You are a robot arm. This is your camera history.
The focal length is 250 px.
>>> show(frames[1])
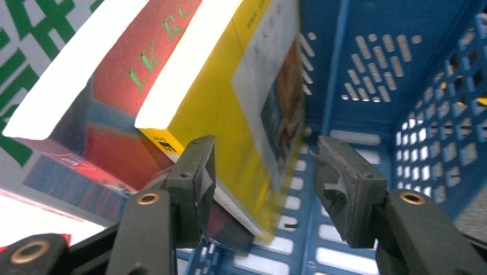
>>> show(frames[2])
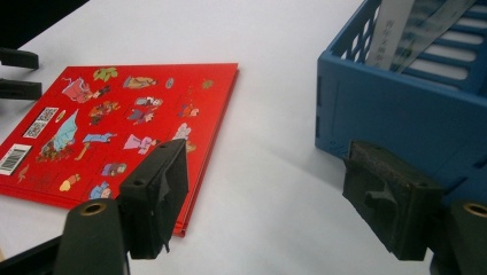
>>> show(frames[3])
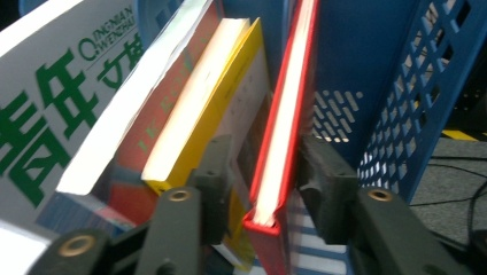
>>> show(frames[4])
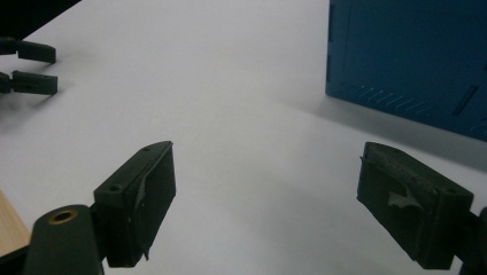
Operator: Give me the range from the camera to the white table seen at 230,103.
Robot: 22.6 centimetres, roughly.
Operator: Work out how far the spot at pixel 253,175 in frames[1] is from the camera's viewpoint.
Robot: That's 16.9 centimetres.
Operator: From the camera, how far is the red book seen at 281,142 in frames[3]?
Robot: 8.7 centimetres, roughly.
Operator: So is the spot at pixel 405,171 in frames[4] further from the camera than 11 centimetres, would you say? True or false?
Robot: false
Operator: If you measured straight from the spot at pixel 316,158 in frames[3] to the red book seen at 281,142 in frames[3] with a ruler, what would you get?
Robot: Estimated: 1.3 centimetres.
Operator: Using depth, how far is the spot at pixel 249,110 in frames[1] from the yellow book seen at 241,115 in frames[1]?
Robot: I get 1.0 centimetres.
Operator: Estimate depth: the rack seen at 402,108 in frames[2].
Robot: 12.0 centimetres from the camera.
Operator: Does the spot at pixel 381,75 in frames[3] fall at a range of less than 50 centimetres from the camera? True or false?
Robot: true
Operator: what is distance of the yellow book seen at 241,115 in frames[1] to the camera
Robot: Somewhere near 13.4 centimetres.
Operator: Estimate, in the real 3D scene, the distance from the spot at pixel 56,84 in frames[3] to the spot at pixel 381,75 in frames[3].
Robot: Approximately 25.3 centimetres.
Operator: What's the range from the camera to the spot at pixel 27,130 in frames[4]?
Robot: 28.0 centimetres.
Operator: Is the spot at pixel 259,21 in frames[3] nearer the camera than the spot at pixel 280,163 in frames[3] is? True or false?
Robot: false
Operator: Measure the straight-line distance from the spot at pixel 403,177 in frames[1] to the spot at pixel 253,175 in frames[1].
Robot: ~16.2 centimetres
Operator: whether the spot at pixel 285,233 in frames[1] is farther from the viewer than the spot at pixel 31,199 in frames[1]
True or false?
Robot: true
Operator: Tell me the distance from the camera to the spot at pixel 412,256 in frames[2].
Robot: That's 6.9 centimetres.
